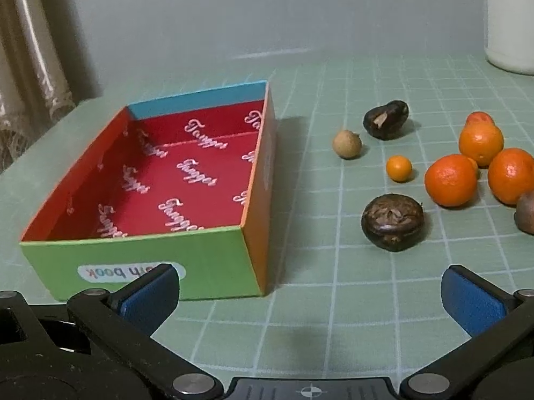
Operator: is the round dark brown wrinkly fruit at column 393, row 218 over 7.1 cm wide
(yes/no)
Robot: no
Operator: What's the distance to the box from the camera position, in cm?
Robot: 37.3
Operator: What's the range from the camera to the round dark brown wrinkly fruit at column 393, row 218, in cm?
Robot: 25.6
